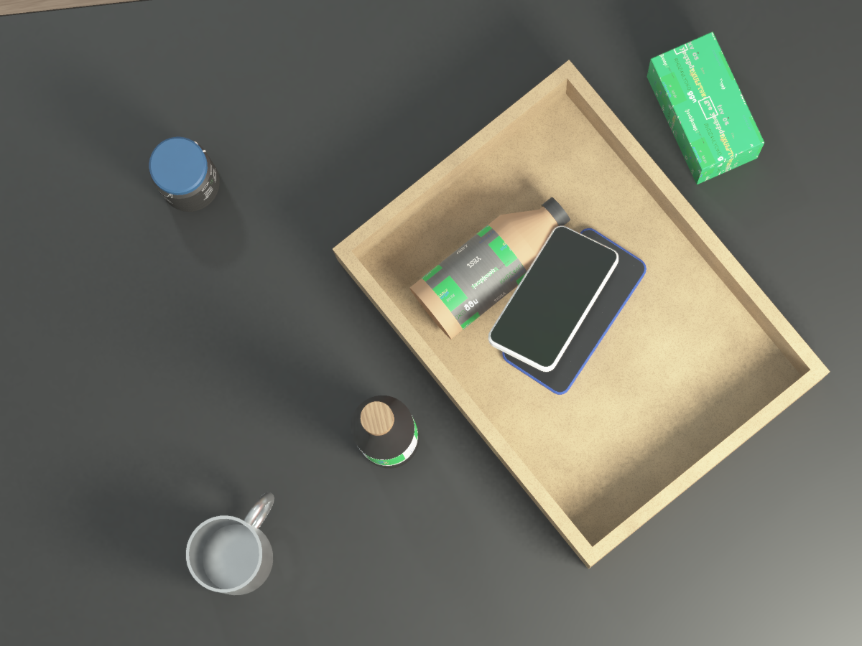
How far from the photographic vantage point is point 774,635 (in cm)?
258.6

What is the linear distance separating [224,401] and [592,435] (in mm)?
371

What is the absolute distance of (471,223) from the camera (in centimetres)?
264.6

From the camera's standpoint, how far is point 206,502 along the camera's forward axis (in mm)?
2623

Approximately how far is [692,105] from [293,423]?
0.508 m

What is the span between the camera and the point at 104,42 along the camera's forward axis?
2686mm

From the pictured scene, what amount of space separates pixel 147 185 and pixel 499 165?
0.359 metres

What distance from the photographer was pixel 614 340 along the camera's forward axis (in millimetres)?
2626

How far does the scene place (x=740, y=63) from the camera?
8.729ft

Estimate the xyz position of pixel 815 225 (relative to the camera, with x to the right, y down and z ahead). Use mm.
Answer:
(387, -98, 2637)

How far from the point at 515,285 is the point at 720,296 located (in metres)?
0.210

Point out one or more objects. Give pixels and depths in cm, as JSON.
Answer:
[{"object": "mug", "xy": [232, 551], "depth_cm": 261.2}, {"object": "jar", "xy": [184, 174], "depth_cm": 256.2}]

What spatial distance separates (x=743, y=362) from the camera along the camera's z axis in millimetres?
2619

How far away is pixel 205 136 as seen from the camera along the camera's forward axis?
105.13 inches

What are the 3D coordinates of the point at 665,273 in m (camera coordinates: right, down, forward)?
(0.236, -0.049, 2.633)
